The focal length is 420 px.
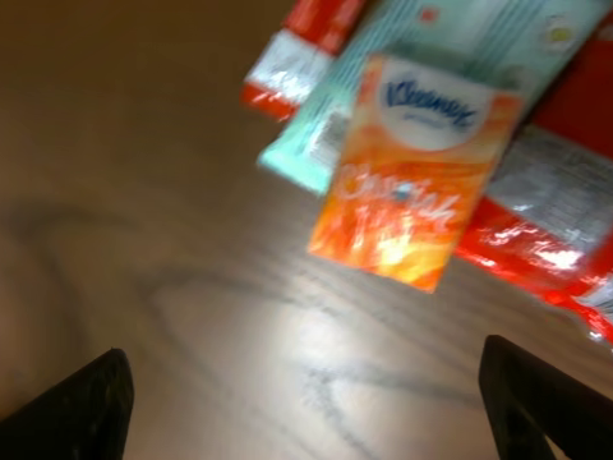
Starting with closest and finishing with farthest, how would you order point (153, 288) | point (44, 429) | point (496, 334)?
point (44, 429)
point (496, 334)
point (153, 288)

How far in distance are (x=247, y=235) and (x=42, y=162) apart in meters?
0.134

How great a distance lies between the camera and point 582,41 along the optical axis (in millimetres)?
142

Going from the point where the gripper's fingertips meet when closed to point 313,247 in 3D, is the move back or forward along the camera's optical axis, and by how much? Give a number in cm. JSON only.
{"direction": "forward", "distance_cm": 6.2}

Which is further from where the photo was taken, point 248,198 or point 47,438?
point 248,198

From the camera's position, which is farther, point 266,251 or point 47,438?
point 266,251

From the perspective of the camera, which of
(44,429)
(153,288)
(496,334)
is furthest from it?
(153,288)

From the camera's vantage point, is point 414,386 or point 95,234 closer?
point 414,386

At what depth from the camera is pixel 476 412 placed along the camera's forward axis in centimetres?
20.1

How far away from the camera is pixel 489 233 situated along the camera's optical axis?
16.3 centimetres

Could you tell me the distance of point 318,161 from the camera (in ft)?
0.581

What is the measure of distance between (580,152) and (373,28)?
3.40 inches

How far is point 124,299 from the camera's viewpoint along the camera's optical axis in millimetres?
243

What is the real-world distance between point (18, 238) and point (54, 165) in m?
0.058

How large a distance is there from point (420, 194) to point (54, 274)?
9.06 inches

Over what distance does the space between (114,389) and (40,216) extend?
0.671ft

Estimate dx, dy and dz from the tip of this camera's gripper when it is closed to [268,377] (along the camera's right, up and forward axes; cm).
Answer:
(-1.8, -4.7, 13.3)

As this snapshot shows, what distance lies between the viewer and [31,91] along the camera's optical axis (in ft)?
0.759

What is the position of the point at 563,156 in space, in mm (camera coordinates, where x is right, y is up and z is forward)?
(90, 26, 146)

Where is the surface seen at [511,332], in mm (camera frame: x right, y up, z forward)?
(93, -47, 190)

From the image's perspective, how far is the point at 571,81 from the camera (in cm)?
14.4

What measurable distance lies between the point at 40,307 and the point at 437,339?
0.243 m

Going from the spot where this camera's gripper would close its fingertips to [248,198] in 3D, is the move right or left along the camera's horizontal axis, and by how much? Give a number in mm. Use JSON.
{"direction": "left", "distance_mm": 27}

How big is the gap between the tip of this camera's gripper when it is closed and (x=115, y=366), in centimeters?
4.0

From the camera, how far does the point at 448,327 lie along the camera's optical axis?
197 mm

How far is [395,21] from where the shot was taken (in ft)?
0.501

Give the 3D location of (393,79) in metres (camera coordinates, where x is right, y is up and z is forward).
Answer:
(0.028, 0.048, 0.134)
